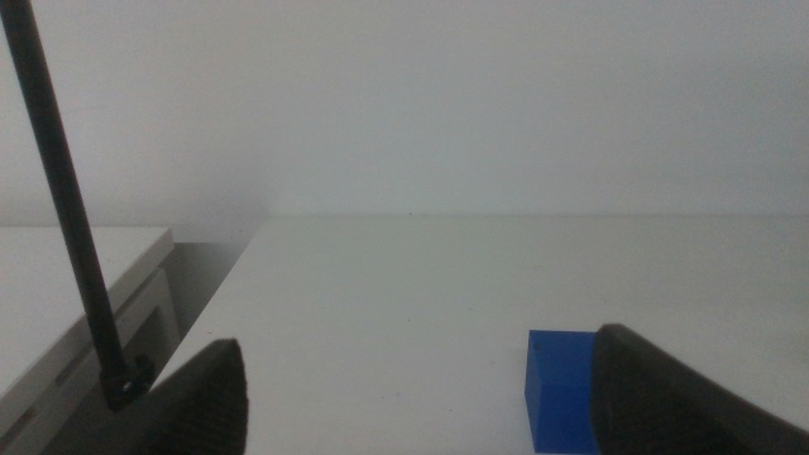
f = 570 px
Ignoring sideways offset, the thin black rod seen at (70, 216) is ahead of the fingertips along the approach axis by 31.4 centimeters.
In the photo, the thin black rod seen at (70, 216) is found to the left of the gripper.
